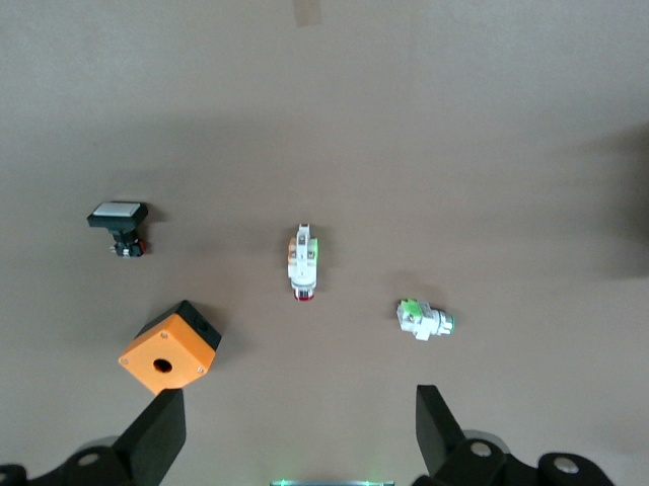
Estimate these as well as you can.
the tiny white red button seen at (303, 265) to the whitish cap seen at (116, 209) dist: 0.21 meters
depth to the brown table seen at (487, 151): 0.40 meters
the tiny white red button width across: 0.03 meters
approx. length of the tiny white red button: 0.08 meters
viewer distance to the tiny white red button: 0.42 meters
